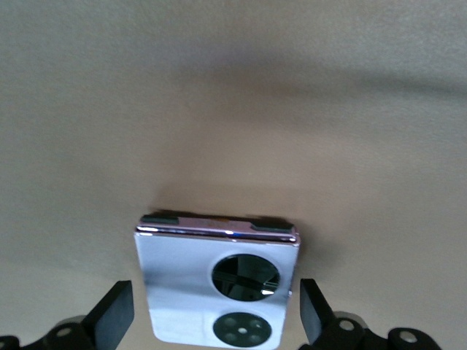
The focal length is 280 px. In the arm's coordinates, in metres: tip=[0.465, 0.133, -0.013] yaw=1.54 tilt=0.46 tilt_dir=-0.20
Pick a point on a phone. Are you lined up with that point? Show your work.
Phone: at (190, 276)
Spot straight below the gripper: (218, 285)
Error right in the image ≈ -0.010 m
Error up in the image ≈ 0.027 m
Image right, in the arm's axes = (cos(yaw), sin(yaw)) = (cos(1.54), sin(1.54)) = (0.031, 1.000)
Image up, in the arm's axes = (-sin(yaw), cos(yaw)) = (-1.000, 0.031)
Move = error right × image right + error up × image up = -0.010 × (0.031, 1.000) + 0.027 × (-1.000, 0.031) = (-0.027, -0.009) m
New position = tip + move = (0.465, 0.133) + (-0.027, -0.009) = (0.438, 0.124) m
Distance to move = √((-0.027)² + (-0.009)²) = 0.028 m
Lined up (within 0.02 m)? 0.028 ≥ 0.02, so no
